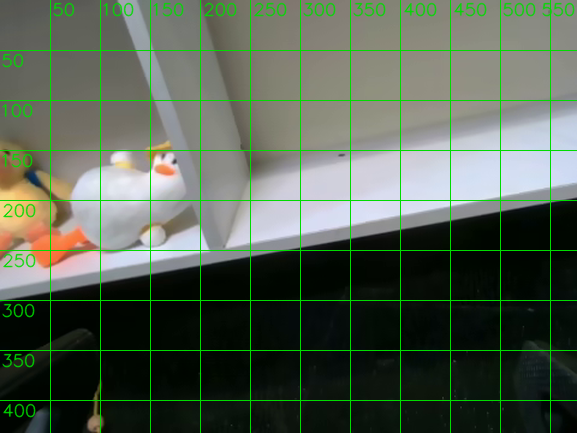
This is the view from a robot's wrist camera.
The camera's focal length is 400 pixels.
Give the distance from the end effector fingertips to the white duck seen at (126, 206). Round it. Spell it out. twenty-seven centimetres
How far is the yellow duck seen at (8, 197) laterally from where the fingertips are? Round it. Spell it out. thirty centimetres to the left
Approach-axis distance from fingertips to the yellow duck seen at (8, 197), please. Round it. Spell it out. thirty centimetres
